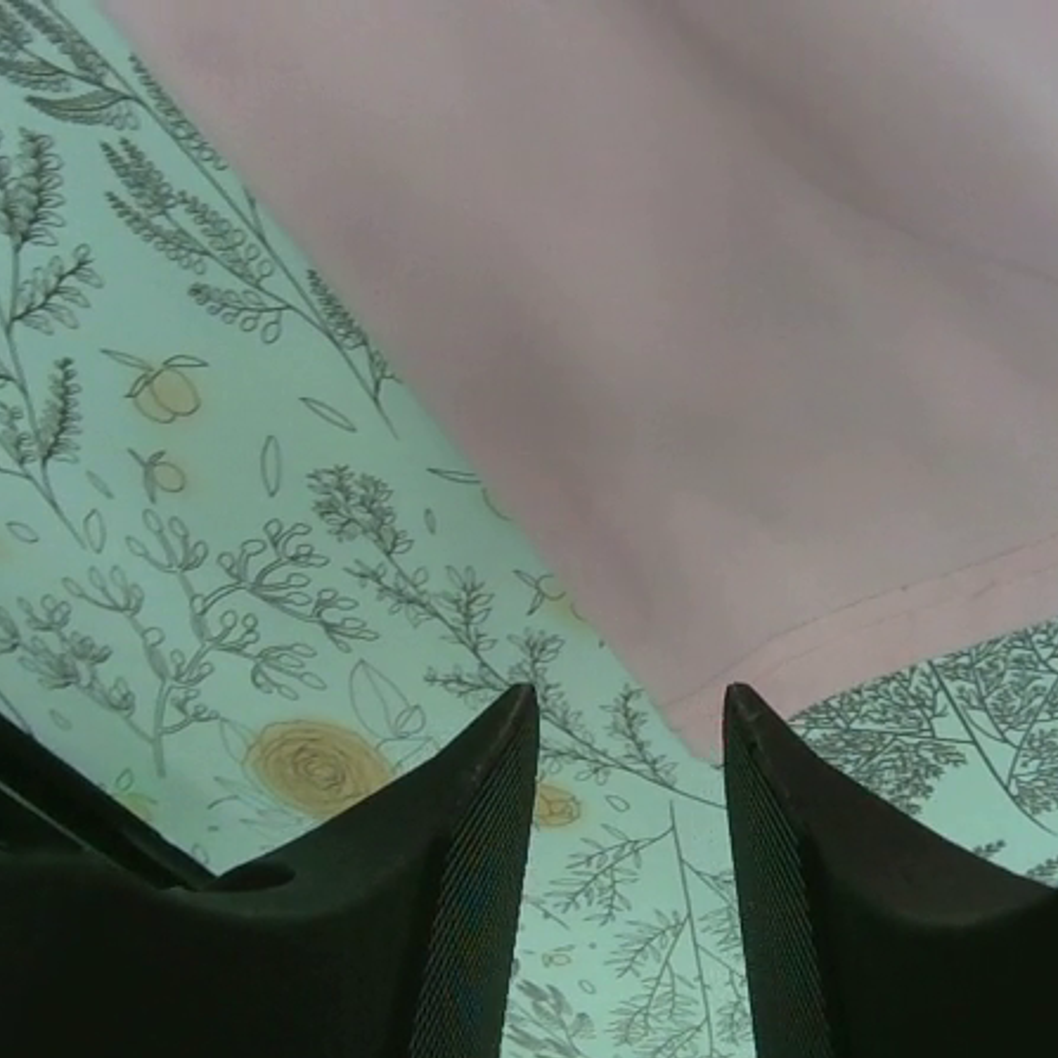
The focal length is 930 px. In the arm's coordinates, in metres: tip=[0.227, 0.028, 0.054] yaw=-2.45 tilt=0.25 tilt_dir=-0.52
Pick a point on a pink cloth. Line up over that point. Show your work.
Pink cloth: pixel (867, 337)
Spot straight below the gripper: (649, 542)
Gap right in the picture ~ 0.036 m
Gap up in the picture ~ 0.044 m
Picture right, in the arm's axes = (cos(yaw), sin(yaw)) = (cos(-2.45), sin(-2.45)) = (-0.770, -0.638)
Picture up, in the arm's axes = (-sin(yaw), cos(yaw)) = (0.638, -0.770)
Move = gap right * picture right + gap up * picture up = 0.036 * (-0.770, -0.638) + 0.044 * (0.638, -0.770) = (0.000, -0.057) m
Goal = tip + move = (0.227, 0.028) + (0.000, -0.057) = (0.227, -0.029) m
Length of the move = sqrt(0.000**2 + (-0.057)**2) = 0.057 m
Lined up to begin with (within 0.02 m)? 0.057 >= 0.02, so no
